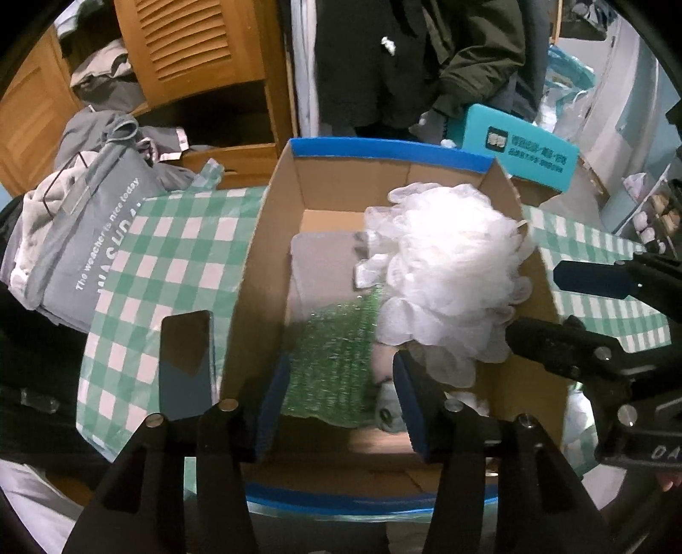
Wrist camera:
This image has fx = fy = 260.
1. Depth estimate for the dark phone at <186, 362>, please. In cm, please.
Roughly 24.9 cm
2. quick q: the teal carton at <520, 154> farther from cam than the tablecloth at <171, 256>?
Yes
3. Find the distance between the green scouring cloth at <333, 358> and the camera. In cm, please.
Roughly 16.9 cm
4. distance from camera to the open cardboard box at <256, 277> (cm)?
Roughly 18.7 cm
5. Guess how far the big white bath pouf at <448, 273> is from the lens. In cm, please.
Roughly 16.3 cm
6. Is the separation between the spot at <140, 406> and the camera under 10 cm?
No
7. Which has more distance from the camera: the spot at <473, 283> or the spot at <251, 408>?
The spot at <473, 283>
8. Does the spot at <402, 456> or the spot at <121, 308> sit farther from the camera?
The spot at <121, 308>
